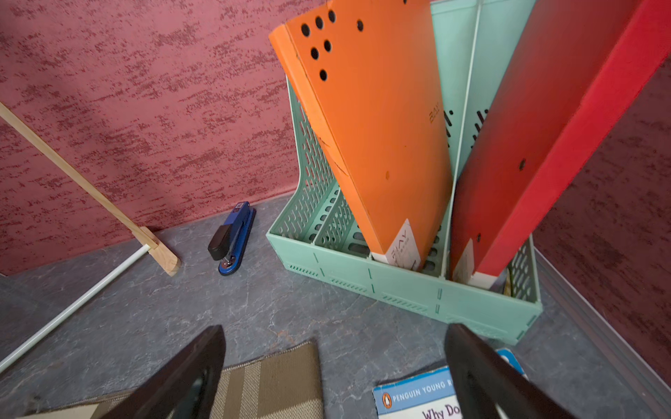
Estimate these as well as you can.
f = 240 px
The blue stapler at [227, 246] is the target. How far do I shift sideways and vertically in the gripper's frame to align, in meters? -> 0.19 meters left, then 0.16 meters down
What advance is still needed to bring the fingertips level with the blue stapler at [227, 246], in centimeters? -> Approx. 29 centimeters
